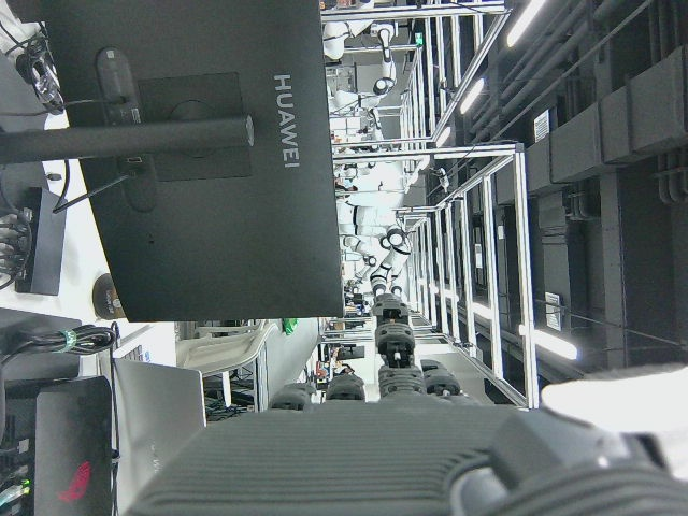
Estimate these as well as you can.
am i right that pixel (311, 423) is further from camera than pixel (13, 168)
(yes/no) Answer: no
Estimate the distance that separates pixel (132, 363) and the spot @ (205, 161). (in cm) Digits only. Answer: 37.4
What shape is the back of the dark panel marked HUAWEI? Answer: Flat and roughly rectangular
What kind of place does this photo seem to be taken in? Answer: It looks like a large indoor robotics lab or workshop with a dark ceiling and metal frames.
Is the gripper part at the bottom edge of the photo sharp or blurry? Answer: Blurry, out of focus
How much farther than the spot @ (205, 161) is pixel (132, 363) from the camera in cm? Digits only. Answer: 17.1
